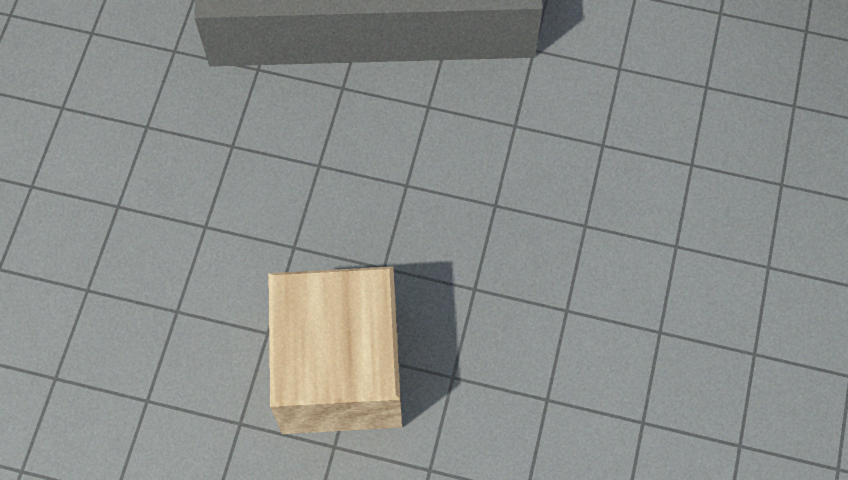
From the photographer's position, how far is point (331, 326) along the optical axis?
0.342m

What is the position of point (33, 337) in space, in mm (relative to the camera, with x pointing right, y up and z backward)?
(-111, -28, -374)

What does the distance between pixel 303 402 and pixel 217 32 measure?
0.392 ft

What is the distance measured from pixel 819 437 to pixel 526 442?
81 mm

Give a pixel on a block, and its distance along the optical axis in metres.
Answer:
(334, 350), 0.340 metres

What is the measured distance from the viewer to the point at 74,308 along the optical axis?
37.8 cm

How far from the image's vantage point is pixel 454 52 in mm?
404

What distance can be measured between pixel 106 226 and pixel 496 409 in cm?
12.6

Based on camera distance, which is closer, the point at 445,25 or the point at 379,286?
the point at 379,286

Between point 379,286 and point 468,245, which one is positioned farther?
point 468,245

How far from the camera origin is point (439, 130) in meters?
0.399

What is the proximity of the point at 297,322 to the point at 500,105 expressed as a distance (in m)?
0.103

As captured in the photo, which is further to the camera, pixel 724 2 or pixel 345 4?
pixel 724 2

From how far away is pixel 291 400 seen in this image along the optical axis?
0.335 m

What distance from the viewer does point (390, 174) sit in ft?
1.290

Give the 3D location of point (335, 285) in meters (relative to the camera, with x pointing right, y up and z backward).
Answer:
(-0.023, -0.012, -0.346)

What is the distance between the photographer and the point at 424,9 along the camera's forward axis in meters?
0.382

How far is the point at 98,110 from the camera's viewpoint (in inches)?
15.80
